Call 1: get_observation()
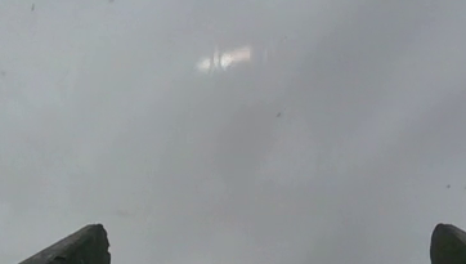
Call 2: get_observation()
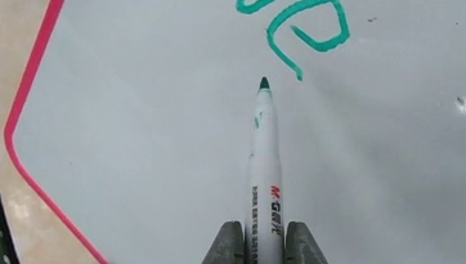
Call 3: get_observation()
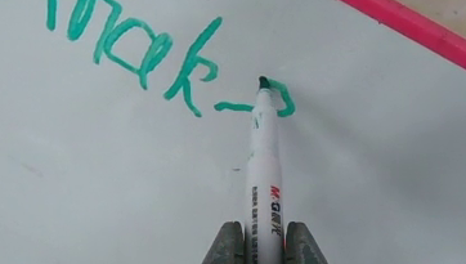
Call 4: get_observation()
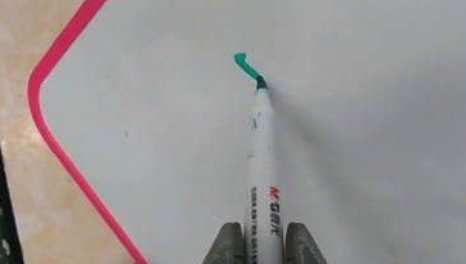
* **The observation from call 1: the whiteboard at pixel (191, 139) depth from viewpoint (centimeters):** 28.0
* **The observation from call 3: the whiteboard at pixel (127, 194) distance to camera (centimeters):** 24.8
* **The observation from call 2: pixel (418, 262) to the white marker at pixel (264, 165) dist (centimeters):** 9.3
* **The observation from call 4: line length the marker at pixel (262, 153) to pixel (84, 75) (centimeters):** 10.3
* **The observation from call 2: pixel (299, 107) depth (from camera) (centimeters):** 20.5
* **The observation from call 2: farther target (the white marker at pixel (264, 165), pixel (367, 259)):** pixel (367, 259)
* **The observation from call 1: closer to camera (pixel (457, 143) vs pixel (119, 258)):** pixel (457, 143)
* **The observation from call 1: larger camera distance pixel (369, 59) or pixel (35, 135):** pixel (35, 135)
